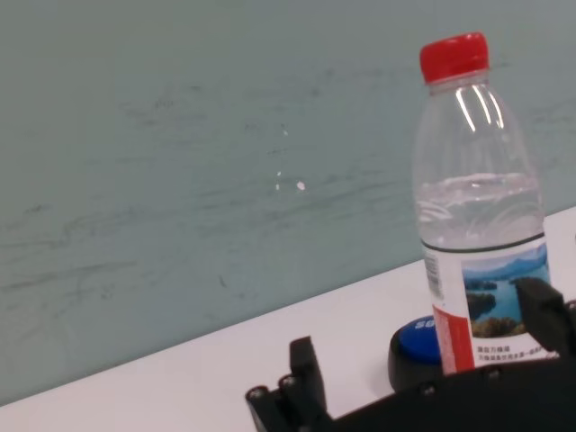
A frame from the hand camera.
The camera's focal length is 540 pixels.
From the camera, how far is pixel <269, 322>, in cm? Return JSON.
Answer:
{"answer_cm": 55.0}
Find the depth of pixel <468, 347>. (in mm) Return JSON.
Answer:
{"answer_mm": 279}
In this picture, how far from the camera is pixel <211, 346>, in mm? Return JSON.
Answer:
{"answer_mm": 522}
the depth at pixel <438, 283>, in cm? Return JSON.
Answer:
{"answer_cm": 28.3}
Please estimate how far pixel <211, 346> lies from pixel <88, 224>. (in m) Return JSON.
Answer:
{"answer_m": 0.161}
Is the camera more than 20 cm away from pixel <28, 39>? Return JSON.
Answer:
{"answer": true}
